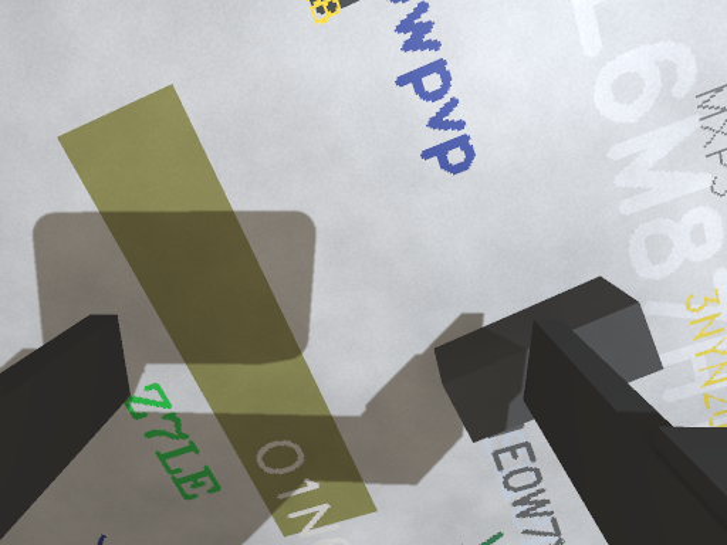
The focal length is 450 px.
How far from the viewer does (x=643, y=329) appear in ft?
0.414

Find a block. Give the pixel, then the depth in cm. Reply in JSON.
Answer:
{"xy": [501, 352], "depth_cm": 13.4}

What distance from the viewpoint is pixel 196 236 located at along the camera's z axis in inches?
5.79

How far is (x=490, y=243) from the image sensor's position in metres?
0.144

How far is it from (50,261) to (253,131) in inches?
3.32

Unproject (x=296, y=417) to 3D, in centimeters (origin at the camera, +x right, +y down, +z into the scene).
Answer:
(-2.5, 5.4, 16.7)

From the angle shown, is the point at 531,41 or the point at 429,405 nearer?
the point at 531,41

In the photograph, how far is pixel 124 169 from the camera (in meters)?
0.141

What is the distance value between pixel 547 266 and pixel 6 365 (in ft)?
0.643

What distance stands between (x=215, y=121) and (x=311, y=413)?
106 mm

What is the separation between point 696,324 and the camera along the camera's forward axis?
0.150m

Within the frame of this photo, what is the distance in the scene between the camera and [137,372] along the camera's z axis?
6.46 inches

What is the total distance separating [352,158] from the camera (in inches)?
5.41

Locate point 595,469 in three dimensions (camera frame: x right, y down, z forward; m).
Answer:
(0.043, 0.037, 0.083)

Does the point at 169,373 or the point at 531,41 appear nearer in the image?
the point at 531,41

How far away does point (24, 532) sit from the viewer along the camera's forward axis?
19.0 centimetres

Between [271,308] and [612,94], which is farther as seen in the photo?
[271,308]
